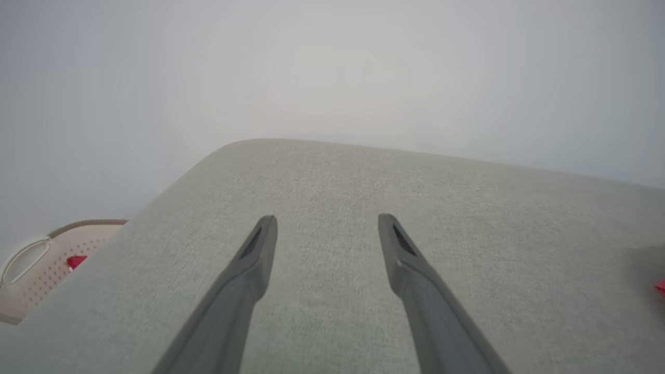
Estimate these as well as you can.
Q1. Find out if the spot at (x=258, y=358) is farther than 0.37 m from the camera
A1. No.

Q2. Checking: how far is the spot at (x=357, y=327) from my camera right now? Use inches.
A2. It's about 6.4 in away.

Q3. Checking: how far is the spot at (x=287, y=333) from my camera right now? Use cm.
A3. I'd say 16.1 cm.

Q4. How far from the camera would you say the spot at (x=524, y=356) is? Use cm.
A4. Its depth is about 14.8 cm.

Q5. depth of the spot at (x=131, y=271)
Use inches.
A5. It's 8.0 in away.

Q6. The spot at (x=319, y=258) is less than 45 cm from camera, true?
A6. Yes.

